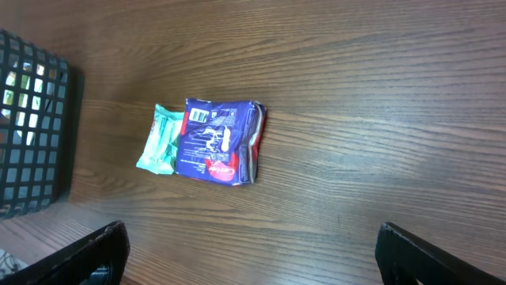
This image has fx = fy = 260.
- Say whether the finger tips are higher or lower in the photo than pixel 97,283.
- The finger tips are higher in the photo.
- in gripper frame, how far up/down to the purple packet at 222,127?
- Shift 0.067 meters down.
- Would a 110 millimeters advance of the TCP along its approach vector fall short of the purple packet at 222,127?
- yes
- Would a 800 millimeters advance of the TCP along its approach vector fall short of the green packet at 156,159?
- no
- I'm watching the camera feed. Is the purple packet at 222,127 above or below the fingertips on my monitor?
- The purple packet at 222,127 appears above the fingertips in the image.
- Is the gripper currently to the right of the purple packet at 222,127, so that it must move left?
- yes
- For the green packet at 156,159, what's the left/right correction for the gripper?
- 0.169 meters left, approximately.
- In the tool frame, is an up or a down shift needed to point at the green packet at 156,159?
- Move the gripper down.
